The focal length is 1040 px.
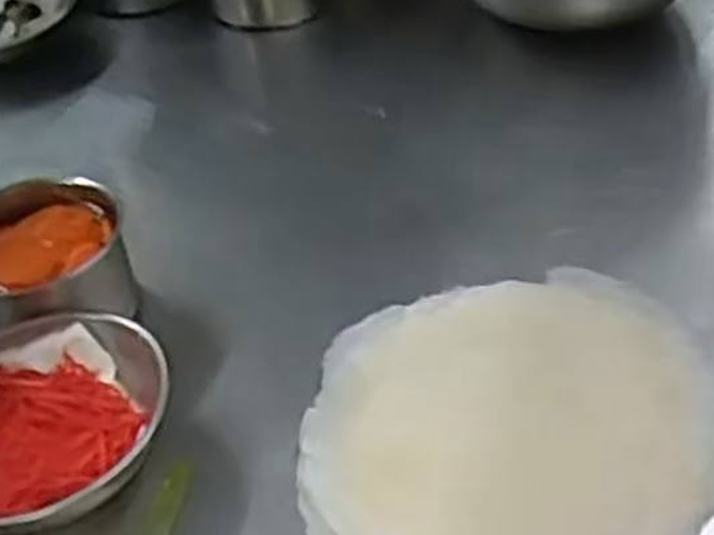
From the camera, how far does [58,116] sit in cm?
101.4

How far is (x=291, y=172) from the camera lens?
3.089 feet

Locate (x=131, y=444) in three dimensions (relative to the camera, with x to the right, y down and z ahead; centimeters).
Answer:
(-13.7, 10.9, 70.2)

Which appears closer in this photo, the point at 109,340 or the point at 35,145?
the point at 109,340

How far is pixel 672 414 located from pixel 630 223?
0.631 feet

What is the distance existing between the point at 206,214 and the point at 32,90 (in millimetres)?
286

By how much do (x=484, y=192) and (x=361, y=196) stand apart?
102 millimetres

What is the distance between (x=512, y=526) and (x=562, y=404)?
0.10 m

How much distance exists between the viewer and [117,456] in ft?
2.29

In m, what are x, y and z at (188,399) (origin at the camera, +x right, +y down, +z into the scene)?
(-0.113, 0.090, 0.769)

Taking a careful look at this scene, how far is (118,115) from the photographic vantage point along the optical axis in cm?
104.5

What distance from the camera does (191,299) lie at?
32.56 inches

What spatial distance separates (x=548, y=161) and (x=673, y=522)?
353 millimetres

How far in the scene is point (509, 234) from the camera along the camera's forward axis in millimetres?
838

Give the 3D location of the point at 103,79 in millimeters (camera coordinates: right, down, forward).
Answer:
(-251, -193, 1091)

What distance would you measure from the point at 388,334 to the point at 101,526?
21.7cm

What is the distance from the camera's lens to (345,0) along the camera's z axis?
1069 millimetres

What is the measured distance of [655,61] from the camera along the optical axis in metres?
0.98

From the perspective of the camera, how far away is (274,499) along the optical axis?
27.57 inches
